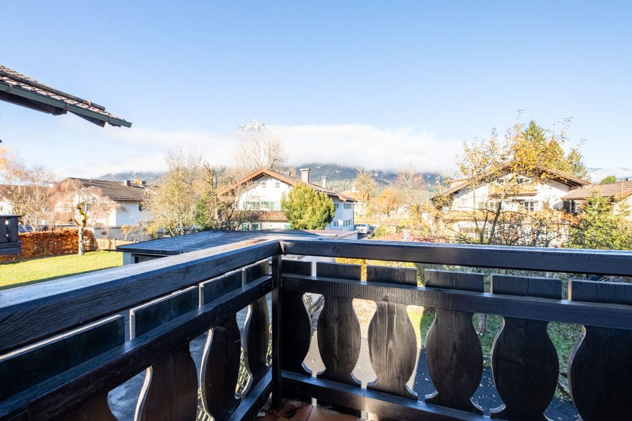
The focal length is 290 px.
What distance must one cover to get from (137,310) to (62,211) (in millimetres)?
21154

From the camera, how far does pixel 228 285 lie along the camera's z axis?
98 centimetres

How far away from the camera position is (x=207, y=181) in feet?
48.0

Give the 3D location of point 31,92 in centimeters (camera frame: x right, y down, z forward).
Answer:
(-318, -132, 321)

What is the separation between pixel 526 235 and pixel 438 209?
2.19 m

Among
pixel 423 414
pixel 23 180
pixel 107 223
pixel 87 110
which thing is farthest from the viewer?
pixel 107 223

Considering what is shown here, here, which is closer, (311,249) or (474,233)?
(311,249)

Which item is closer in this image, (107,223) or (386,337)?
(386,337)

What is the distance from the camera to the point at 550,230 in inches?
271

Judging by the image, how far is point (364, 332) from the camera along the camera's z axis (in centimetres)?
683

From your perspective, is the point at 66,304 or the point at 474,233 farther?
the point at 474,233

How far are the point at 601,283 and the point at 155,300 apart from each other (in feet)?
4.32

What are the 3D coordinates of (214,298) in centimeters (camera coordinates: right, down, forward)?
(-32, 28, 90)

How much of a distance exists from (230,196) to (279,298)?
14.3 m

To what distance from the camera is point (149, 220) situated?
14.4 m

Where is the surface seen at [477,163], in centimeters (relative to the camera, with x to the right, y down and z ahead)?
(446, -129, 793)

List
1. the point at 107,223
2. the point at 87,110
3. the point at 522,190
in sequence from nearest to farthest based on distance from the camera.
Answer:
the point at 87,110
the point at 522,190
the point at 107,223

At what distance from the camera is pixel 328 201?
16.6 meters

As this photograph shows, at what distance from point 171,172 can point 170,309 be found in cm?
1475

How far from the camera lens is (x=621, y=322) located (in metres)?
0.87

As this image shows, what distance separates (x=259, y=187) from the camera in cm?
2020

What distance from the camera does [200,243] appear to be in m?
7.79

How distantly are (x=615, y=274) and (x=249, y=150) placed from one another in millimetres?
24516
